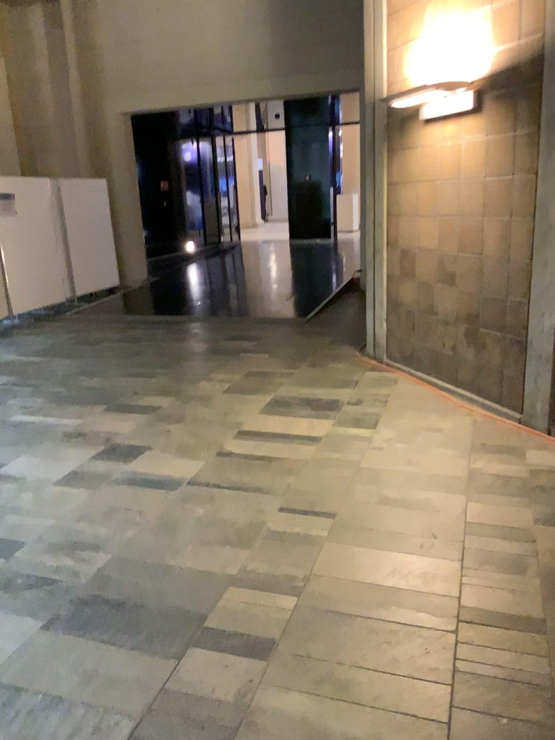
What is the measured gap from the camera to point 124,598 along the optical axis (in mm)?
2477

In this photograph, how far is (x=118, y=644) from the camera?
7.29ft

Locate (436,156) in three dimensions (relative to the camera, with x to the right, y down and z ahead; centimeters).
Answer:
(117, -150, 450)

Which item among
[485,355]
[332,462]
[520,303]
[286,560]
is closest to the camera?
[286,560]

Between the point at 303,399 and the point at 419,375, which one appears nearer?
the point at 303,399

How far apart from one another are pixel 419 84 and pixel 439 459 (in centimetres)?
276

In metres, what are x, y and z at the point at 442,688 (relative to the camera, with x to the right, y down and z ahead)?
(0.53, 1.04, 1.96)

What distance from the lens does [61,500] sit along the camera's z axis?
3305mm

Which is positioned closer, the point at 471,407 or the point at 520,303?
the point at 520,303

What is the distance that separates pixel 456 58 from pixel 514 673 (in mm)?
3726

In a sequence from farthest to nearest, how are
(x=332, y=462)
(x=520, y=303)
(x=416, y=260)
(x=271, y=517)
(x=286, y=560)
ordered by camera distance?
(x=416, y=260) > (x=520, y=303) > (x=332, y=462) > (x=271, y=517) > (x=286, y=560)

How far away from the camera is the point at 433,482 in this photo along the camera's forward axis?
331 cm

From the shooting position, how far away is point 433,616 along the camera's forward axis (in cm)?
230

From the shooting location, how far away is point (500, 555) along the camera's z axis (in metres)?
2.64

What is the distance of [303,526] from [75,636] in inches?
44.6

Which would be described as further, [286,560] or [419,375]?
[419,375]

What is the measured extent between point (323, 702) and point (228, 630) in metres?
0.50

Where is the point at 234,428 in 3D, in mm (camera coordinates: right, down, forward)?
(-287, 449, 4188)

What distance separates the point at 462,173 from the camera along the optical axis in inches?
168

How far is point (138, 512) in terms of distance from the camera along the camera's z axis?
10.4 ft

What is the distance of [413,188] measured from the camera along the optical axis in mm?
4801

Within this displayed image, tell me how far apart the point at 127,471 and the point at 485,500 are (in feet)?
6.57

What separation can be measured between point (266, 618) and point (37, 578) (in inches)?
40.8
